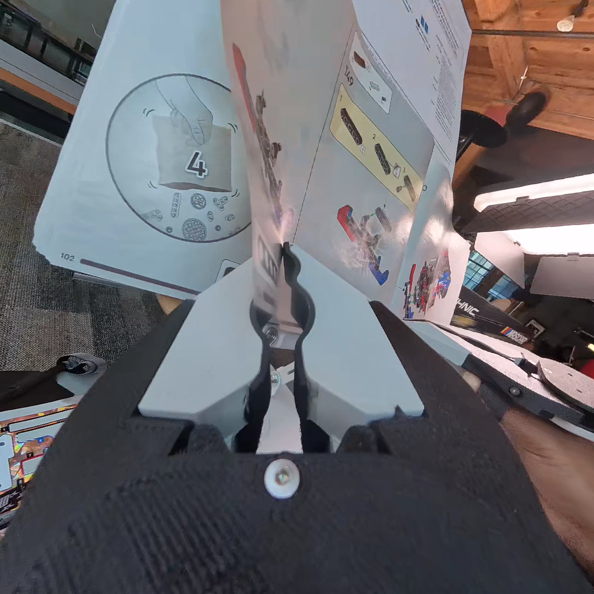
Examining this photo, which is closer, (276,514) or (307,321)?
(276,514)

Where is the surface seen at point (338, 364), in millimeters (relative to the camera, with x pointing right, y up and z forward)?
(10, -17, 77)

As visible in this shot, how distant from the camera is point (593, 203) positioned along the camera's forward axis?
0.361 m

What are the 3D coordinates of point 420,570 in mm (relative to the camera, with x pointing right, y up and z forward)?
(17, -37, 45)

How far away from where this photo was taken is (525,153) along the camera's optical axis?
11.920ft

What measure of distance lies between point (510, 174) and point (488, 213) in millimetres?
4248

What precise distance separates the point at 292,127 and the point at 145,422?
170 millimetres

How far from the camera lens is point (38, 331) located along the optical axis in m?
1.060

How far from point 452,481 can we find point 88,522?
0.060m

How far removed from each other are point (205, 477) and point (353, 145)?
0.753 ft

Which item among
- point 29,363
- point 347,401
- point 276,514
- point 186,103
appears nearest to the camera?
point 276,514

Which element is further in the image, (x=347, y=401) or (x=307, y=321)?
(x=307, y=321)

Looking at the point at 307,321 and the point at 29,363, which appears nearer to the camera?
the point at 307,321

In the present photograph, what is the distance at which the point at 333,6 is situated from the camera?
0.190 m

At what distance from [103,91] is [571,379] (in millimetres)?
364

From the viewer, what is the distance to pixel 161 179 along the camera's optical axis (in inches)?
5.57

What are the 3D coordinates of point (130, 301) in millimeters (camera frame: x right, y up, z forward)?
(-852, -15, 1489)

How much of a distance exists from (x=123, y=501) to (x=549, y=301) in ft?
14.069

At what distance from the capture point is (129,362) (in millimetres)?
75

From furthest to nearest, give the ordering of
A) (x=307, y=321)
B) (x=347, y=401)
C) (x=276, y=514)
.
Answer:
(x=307, y=321)
(x=347, y=401)
(x=276, y=514)

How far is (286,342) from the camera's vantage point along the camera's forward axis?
19.8 cm

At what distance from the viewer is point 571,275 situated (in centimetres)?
54.3

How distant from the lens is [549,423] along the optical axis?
23.8cm
